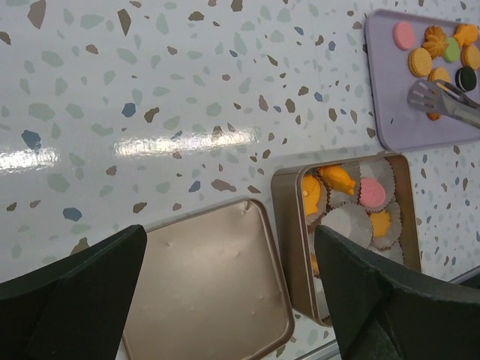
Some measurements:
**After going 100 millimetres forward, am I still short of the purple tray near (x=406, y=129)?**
yes

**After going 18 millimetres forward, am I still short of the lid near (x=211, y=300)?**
yes

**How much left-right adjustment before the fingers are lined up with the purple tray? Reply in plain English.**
Lining my fingers up with the purple tray takes a sideways move of 272 millimetres right.

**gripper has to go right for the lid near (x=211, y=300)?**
no

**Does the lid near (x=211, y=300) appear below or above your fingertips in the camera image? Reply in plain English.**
The lid near (x=211, y=300) appears below the fingertips in the camera image.

